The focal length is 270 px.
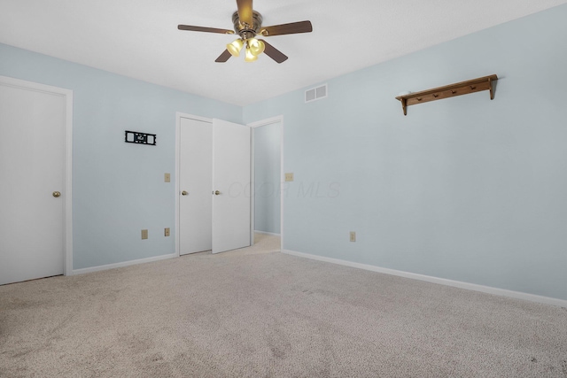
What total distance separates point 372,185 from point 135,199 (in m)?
3.00

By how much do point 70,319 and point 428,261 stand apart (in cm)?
315

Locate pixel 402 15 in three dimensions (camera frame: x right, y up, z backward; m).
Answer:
(1.01, 1.47, -2.26)

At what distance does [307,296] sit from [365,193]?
1450 millimetres

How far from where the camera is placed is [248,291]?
2467mm

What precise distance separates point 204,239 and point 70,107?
2.38 meters

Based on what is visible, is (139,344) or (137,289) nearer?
(139,344)

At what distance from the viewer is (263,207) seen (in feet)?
19.3

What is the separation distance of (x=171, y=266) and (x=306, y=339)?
2.27 meters

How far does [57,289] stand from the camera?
2.55 metres

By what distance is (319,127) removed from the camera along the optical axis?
367cm

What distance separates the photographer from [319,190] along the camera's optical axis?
3.66 m

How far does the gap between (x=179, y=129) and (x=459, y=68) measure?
3.49m

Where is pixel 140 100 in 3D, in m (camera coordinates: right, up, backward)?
(-1.90, 1.17, -3.54)

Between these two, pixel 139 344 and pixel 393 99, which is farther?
pixel 393 99

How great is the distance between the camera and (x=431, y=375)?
1.32 meters

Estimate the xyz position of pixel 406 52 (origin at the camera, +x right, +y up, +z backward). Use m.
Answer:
(1.32, 1.47, -2.88)

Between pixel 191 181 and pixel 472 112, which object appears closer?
pixel 472 112

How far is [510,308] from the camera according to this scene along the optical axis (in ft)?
6.85

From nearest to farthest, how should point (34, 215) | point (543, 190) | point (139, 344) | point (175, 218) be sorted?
point (139, 344) → point (543, 190) → point (34, 215) → point (175, 218)

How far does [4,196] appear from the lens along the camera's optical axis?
2.69 metres

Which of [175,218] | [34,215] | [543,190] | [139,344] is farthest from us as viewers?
[175,218]

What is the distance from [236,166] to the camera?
4.27 metres
